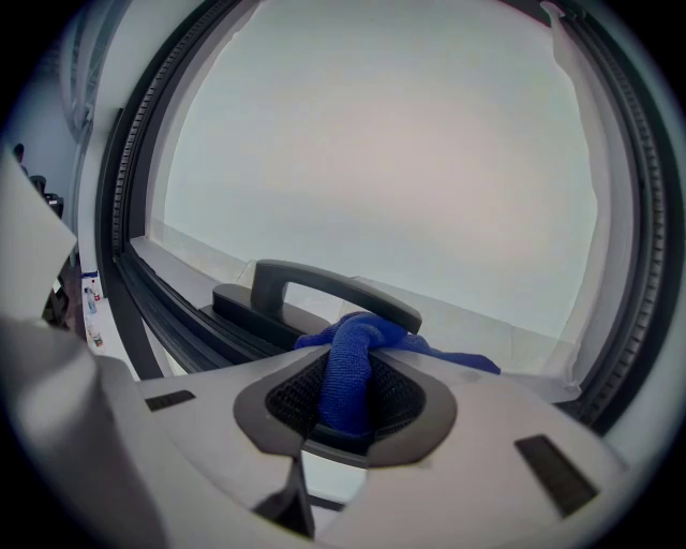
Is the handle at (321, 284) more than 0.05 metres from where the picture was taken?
Yep.
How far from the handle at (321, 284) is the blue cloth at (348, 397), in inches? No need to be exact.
About 3 inches.
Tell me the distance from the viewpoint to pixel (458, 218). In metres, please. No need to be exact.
About 0.11 metres.
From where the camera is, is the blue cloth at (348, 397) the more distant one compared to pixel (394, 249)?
Nope.
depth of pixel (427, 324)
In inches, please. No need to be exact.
About 5 inches.
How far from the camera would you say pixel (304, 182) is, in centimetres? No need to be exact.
About 13 centimetres.
